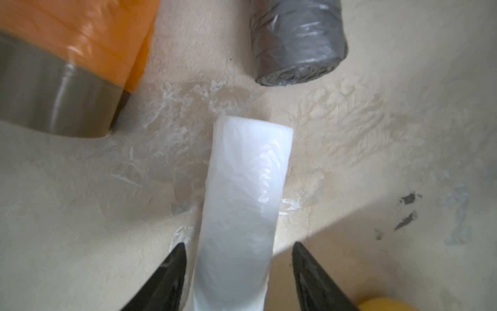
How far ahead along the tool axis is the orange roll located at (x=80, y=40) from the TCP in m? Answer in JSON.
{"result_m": 0.017}
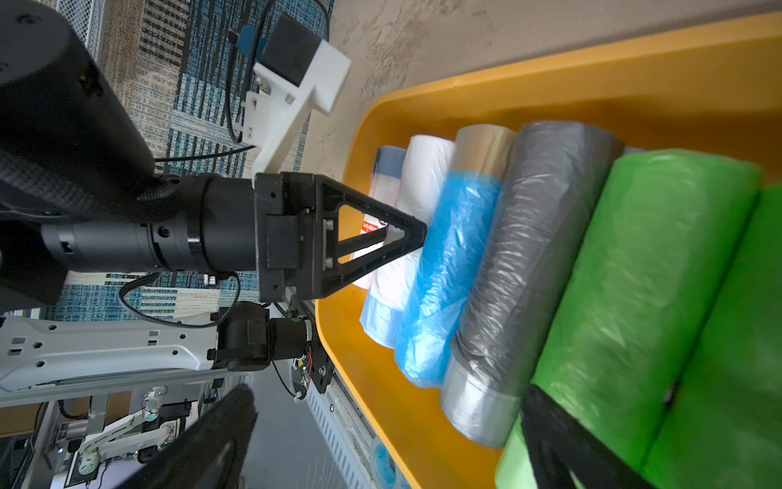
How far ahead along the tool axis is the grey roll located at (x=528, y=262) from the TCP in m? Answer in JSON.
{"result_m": 0.049}
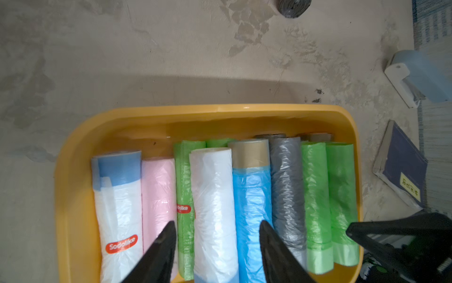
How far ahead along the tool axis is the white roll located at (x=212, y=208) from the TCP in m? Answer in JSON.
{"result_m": 0.042}
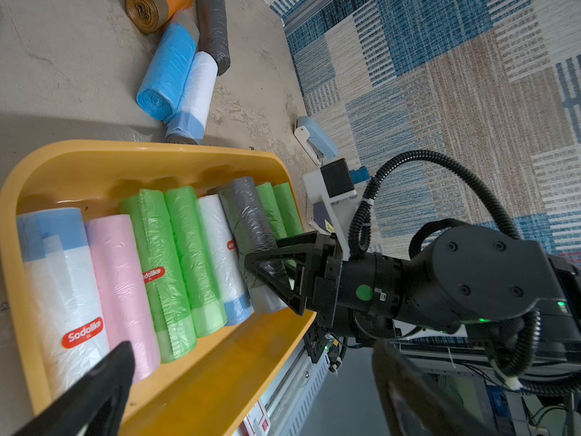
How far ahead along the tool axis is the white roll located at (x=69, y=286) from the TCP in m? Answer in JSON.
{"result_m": 0.066}
